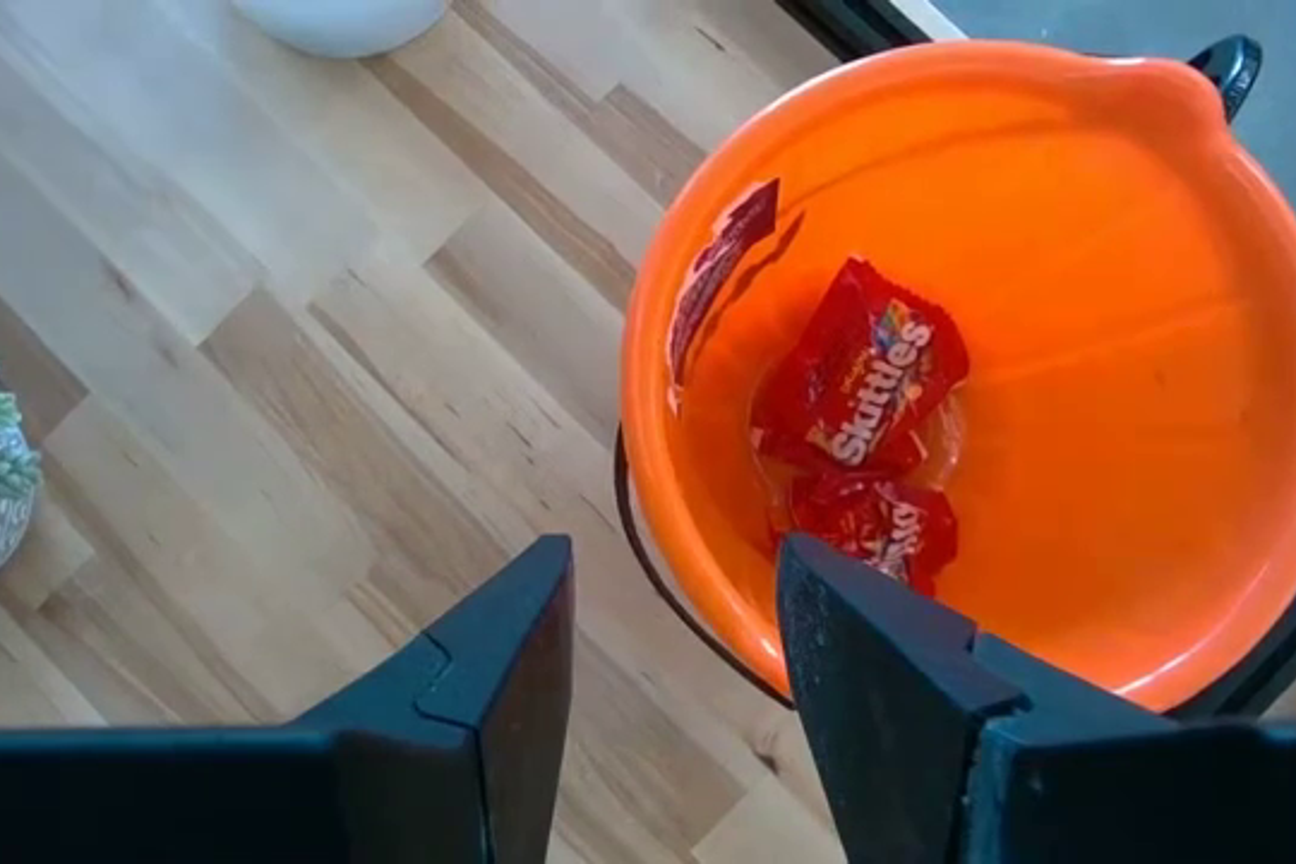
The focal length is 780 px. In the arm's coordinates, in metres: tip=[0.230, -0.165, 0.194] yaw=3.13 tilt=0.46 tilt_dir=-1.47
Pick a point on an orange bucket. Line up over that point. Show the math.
Orange bucket: pixel (982, 361)
Spot straight below the gripper: (677, 542)
Error right in the picture ≈ 0.117 m
Error up in the picture ≈ 0.062 m
Picture right, in the arm's axes = (cos(yaw), sin(yaw)) = (cos(3.13), sin(3.13)) = (-1.000, 0.012)
Picture up, in the arm's axes = (-sin(yaw), cos(yaw)) = (-0.012, -1.000)
Move = error right × picture right + error up × picture up = 0.117 × (-1.000, 0.012) + 0.062 × (-0.012, -1.000) = (-0.118, -0.061) m
Goal = tip + move = (0.230, -0.165) + (-0.118, -0.061) = (0.112, -0.226) m
Length of the move = √((-0.118)² + (-0.061)²) = 0.133 m
Lined up before moving (within 0.02 m)? 0.133 ≥ 0.02, so no
